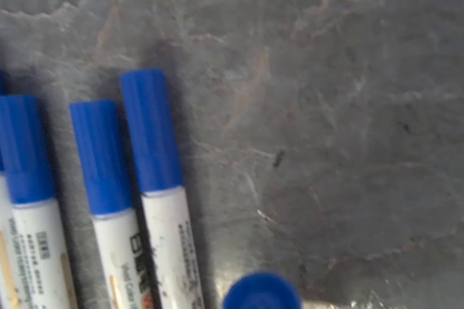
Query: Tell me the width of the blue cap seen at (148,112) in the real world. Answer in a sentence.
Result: The physical width of the blue cap seen at (148,112) comes out to 0.5 inches.
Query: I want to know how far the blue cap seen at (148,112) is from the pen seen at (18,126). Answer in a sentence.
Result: As the crow flies, the blue cap seen at (148,112) to the pen seen at (18,126) is 1.9 inches.
